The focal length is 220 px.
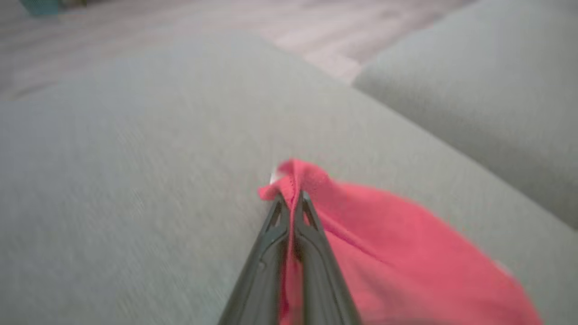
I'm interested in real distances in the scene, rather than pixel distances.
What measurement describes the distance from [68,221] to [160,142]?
0.11m

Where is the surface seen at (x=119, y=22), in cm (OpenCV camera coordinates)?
(-117.6, -109.9, 148.0)

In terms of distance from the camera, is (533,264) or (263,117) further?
(263,117)

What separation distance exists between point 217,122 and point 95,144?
14.1 cm

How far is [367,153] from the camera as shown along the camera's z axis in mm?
257

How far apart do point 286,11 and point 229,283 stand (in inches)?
83.64

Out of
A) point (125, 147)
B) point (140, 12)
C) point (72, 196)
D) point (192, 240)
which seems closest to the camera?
point (192, 240)

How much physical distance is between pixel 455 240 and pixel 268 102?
26.4 centimetres

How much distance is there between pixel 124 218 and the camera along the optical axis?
19.2cm

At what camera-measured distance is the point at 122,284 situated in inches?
6.31

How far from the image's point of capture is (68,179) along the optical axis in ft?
0.72

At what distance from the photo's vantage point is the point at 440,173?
249mm

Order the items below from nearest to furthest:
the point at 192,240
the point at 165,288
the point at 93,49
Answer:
1. the point at 165,288
2. the point at 192,240
3. the point at 93,49

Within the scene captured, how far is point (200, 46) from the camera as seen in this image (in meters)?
0.31

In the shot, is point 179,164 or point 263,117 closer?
point 179,164

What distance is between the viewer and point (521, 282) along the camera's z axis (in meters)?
0.17

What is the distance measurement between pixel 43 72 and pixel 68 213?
147.8 centimetres

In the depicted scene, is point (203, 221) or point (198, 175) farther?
point (198, 175)

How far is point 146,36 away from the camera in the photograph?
4.409ft

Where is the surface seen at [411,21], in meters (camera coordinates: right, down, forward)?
(1.000, -1.312, 1.787)

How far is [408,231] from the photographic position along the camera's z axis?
17.5 cm

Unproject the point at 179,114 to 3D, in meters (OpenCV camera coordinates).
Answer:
(-0.141, -0.085, 0.285)

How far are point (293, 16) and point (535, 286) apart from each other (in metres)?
2.05
